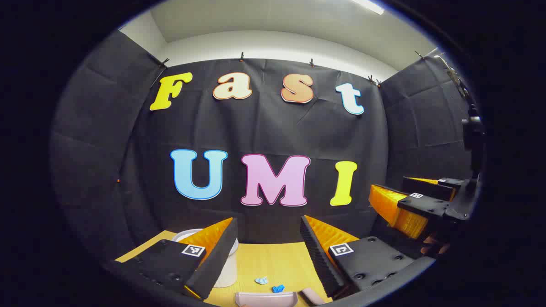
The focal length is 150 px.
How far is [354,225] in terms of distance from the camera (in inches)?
27.77

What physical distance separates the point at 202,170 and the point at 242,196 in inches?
10.08

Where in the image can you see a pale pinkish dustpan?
[265, 301]

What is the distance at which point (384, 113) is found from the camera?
840mm

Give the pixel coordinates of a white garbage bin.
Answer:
(228,268)

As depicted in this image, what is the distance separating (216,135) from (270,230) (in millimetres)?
640

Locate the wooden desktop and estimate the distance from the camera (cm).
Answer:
[281,261], 50.9 cm

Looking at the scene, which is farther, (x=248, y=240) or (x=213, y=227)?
(x=248, y=240)

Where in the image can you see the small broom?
(313, 296)

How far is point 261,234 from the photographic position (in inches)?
26.44

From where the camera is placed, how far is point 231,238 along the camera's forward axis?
116 millimetres

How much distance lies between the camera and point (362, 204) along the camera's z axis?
723 millimetres

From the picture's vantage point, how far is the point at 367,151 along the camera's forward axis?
0.774 meters

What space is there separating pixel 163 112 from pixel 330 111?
3.467 ft

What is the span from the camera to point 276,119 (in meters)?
0.758

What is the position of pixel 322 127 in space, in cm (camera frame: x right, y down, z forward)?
(27.9, -16.3, 77.4)

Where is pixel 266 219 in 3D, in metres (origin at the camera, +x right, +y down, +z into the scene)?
(-0.030, 0.384, 0.683)

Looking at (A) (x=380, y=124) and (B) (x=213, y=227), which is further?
(A) (x=380, y=124)

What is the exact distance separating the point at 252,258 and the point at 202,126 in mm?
819

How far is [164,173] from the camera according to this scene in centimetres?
66.8
